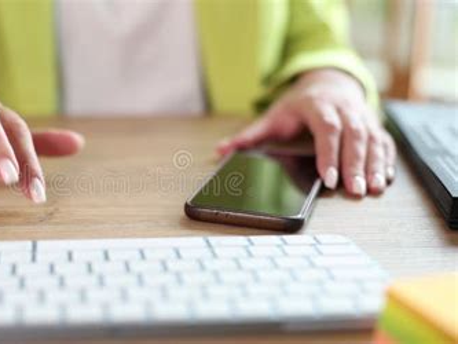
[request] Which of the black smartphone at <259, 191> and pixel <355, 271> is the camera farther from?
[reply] The black smartphone at <259, 191>
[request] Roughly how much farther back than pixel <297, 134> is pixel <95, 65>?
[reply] Approx. 13.6 cm
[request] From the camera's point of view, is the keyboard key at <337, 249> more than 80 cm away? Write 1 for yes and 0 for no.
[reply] 0
